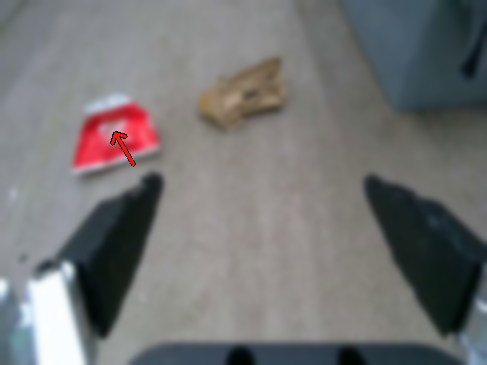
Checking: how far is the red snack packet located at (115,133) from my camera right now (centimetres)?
It's about 46.0 centimetres away.
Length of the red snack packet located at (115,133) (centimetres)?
Best guess, 14.2 centimetres.
